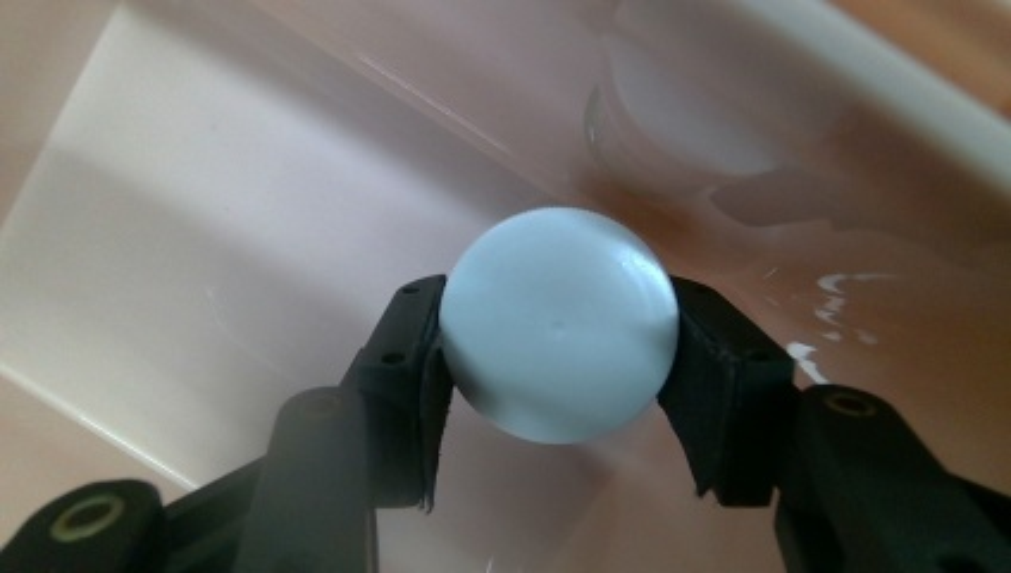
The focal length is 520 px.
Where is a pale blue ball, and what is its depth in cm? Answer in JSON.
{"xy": [556, 340], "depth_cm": 8.5}
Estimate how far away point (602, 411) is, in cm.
8.5
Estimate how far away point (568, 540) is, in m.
0.170
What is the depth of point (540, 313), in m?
0.085
